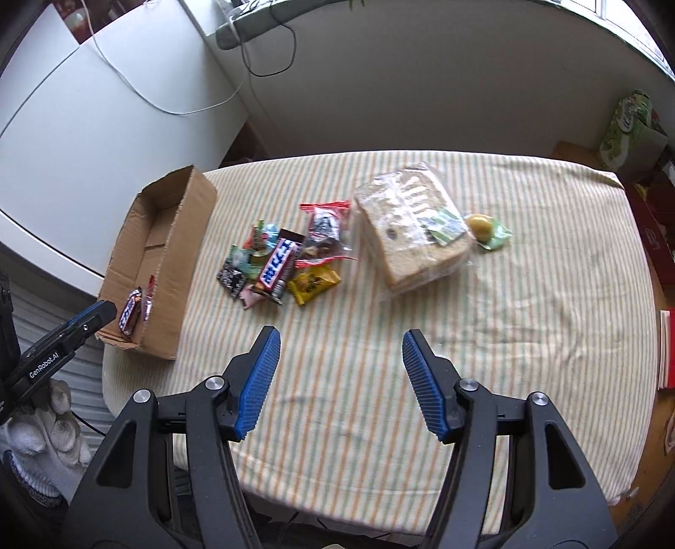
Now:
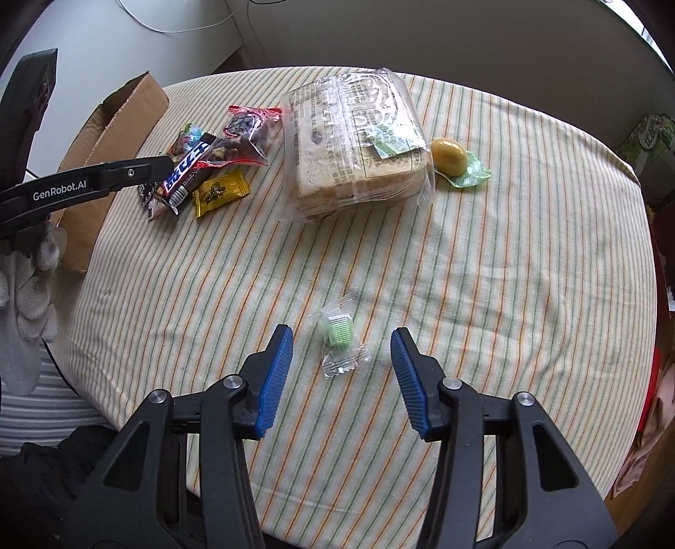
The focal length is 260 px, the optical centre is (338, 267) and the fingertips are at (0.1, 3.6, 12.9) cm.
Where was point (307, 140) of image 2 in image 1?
[387, 238]
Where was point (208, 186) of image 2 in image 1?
[305, 278]
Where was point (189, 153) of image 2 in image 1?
[275, 249]
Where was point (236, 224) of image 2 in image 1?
[338, 306]
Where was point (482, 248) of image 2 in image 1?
[512, 288]
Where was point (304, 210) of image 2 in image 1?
[396, 291]
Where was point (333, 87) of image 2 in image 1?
[391, 188]
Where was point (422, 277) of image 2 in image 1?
[479, 318]
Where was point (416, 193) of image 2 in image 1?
[464, 262]
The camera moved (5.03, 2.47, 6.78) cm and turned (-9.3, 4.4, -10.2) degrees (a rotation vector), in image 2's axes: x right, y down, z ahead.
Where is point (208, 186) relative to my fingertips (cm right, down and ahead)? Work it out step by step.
Same point in image 1: (305, 278)
Lens distortion: too large to triangulate
Depth by eye ≈ 17.2 cm
Right of the camera ≈ -9.8 cm
Down from the camera ≈ -6.1 cm
Offset = (right, down, depth) − fingertips = (-9.8, -6.1, 17.2) − (0.1, 3.6, 12.9) = (-9.9, -9.7, 4.3) cm
Would the fingertips close on that exact spot? no
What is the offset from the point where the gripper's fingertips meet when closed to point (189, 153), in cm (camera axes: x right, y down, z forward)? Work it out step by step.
Same point in image 1: (275, 249)
Lens distortion: too large to triangulate
Depth by eye ≈ 17.6 cm
Right of the camera ≈ -12.4 cm
Down from the camera ≈ -9.5 cm
Offset = (right, down, depth) − fingertips = (-12.4, -9.5, 17.6) − (0.1, 3.6, 12.9) = (-12.5, -13.1, 4.7) cm
Would the fingertips close on that exact spot? no
